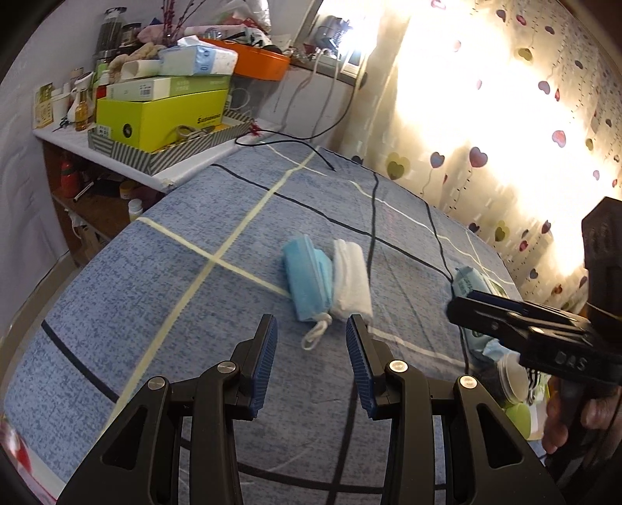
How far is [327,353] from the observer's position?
0.645ft

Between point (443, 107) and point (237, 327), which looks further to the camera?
point (443, 107)

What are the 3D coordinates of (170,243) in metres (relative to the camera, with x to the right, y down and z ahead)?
(-0.139, -0.017, 0.210)

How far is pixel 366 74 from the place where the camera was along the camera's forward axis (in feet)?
1.424

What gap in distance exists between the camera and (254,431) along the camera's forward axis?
132 mm

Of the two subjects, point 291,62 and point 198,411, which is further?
point 291,62

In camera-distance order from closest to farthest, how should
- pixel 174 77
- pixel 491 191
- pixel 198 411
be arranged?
pixel 198 411
pixel 174 77
pixel 491 191

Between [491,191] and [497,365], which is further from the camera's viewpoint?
[491,191]

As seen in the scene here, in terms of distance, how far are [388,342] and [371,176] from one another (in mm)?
429

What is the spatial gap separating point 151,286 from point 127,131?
0.939 ft

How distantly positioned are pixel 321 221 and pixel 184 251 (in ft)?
0.619

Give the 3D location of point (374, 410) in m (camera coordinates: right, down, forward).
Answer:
(0.021, 0.048, 0.064)

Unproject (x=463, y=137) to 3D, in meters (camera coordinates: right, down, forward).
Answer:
(0.453, -0.363, 0.524)

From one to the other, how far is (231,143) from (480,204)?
2.386 feet

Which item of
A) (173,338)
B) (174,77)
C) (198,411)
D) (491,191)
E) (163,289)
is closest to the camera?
(198,411)

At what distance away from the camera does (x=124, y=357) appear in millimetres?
127

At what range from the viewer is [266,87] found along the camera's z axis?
55.4 cm

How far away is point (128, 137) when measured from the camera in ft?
0.860

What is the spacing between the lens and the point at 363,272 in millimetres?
254

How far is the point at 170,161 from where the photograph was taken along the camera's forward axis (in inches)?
11.84

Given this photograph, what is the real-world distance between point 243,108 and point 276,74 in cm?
13.0

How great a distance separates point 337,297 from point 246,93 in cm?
58.1

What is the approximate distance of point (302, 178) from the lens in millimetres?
399
